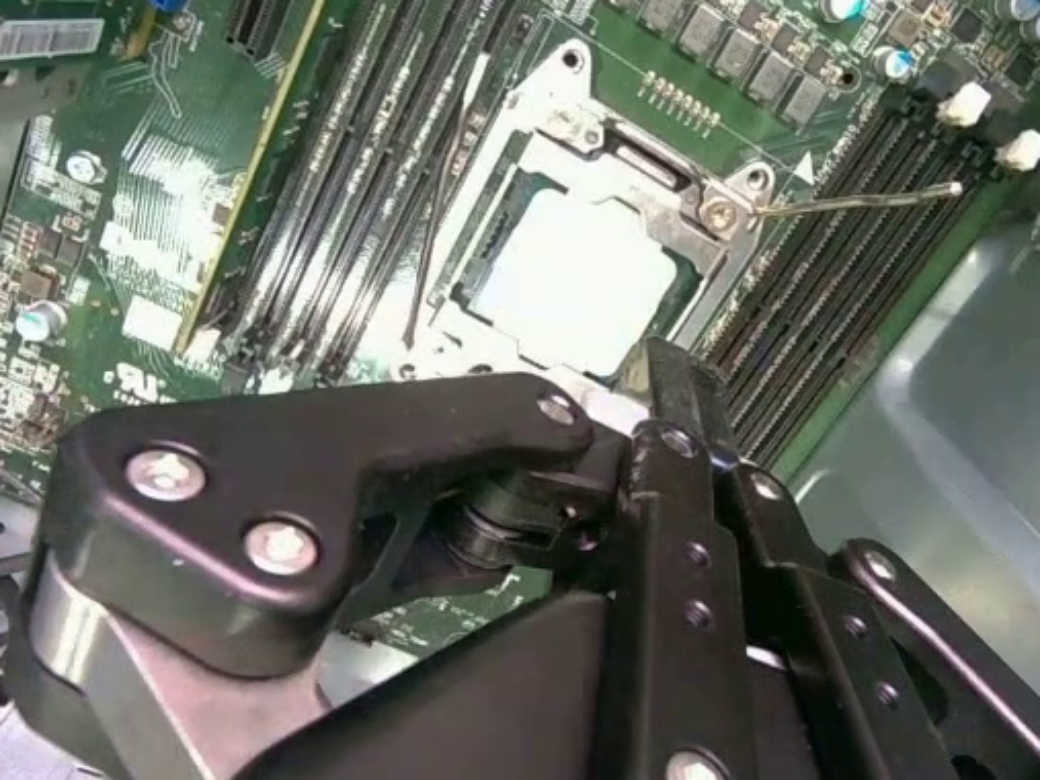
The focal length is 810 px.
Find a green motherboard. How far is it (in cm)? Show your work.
Pixel: (339, 165)
Edges: (3, 219), (989, 219)
Apparent size = 989 - 3 = 986 px
True size ≈ 26.2 cm
Distance = focal length · true size / apparent size = 810 · 26.2 / 986 = 21.5 cm
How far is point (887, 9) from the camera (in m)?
0.199
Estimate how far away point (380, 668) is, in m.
0.299
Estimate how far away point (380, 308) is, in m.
0.223
